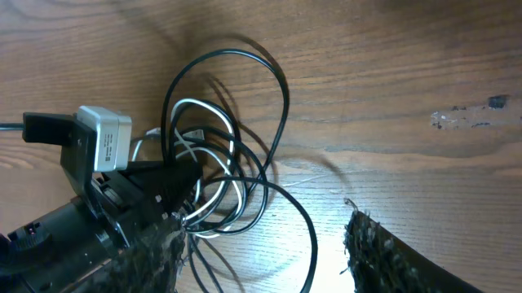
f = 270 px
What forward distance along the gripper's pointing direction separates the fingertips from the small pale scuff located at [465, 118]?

119 millimetres

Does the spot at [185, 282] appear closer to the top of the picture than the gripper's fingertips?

no

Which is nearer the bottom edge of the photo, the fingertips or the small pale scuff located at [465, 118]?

the fingertips

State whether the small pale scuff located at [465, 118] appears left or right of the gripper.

right

